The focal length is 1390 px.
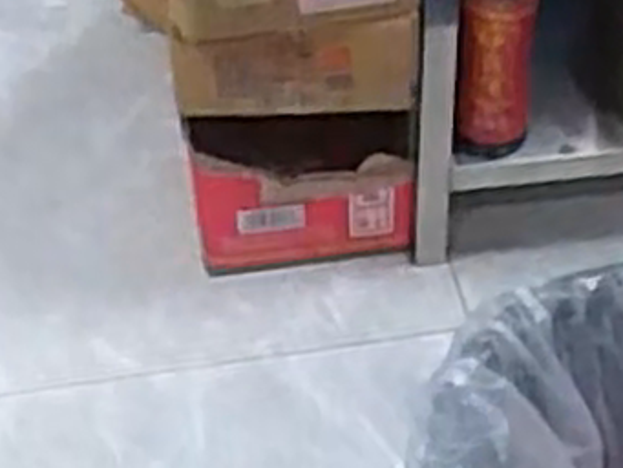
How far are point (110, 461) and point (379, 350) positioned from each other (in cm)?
35.5

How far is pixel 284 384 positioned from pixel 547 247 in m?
0.387

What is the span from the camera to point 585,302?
117.6 cm

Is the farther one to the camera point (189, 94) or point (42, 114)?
point (42, 114)

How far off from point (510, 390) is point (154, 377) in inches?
26.86

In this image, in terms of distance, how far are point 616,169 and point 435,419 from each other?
75.3cm

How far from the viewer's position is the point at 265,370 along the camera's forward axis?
1727mm

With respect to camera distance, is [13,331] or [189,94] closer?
[189,94]

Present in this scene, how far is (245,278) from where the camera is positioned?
1.833 m

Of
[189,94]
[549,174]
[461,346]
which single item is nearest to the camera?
[461,346]

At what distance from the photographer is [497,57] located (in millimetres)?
1619

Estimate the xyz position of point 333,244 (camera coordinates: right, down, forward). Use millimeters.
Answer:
(28, 13, 1819)

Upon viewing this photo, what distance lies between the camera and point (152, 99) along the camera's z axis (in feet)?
6.663

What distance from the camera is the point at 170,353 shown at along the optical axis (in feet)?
5.700

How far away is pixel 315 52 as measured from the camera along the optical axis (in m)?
1.509

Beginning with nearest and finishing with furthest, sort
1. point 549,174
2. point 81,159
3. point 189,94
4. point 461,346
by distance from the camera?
point 461,346 < point 189,94 < point 549,174 < point 81,159

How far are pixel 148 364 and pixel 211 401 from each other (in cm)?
9.2

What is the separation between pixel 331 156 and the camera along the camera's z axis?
66.91 inches

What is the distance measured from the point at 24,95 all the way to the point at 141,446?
2.113 feet

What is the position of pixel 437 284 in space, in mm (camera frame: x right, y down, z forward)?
(160, 64, 1805)

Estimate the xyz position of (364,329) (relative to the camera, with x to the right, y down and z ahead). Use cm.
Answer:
(6.5, 12.0, 176.5)

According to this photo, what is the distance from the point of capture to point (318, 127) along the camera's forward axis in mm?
1647

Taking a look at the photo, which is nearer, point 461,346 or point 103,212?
point 461,346
